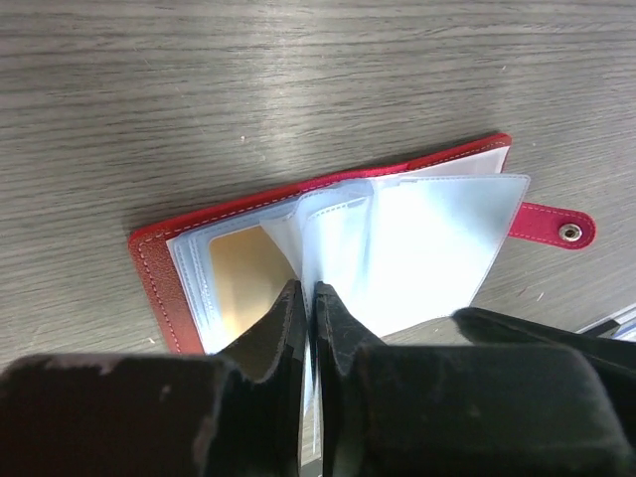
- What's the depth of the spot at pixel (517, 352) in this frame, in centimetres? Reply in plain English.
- Approximately 3.5 cm.
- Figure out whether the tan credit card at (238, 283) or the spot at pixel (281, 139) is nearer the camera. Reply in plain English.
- The spot at pixel (281, 139), it seems.
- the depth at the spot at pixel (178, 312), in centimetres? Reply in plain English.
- Estimated at 14.4 cm.
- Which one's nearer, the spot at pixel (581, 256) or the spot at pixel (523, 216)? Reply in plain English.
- Going with the spot at pixel (523, 216).
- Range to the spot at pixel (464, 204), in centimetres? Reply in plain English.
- It's about 17.2 cm away.
